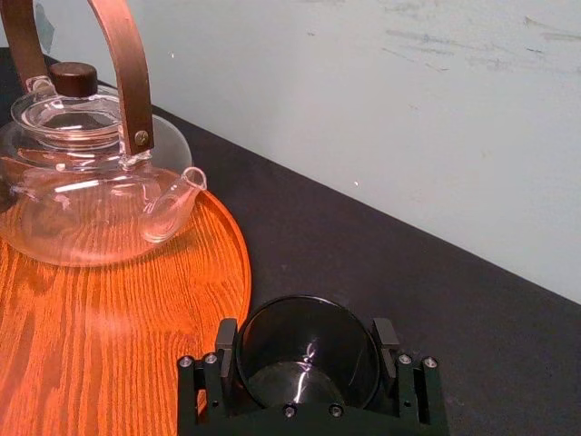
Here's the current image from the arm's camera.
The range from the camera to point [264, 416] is 0.121 meters.
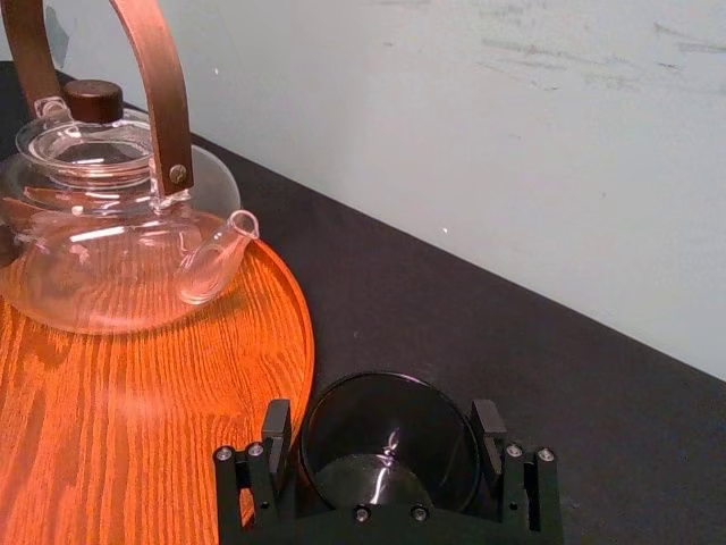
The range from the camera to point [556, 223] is 0.323 meters.
